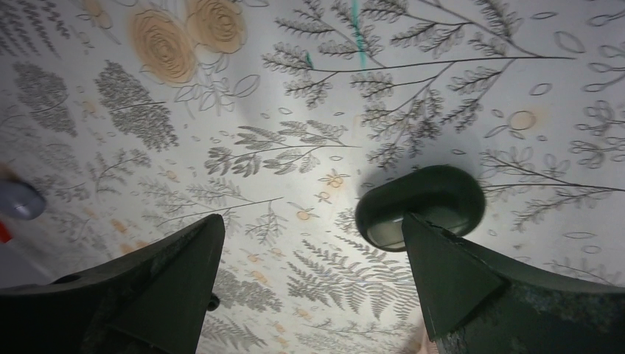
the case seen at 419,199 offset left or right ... 1.9 inches right.
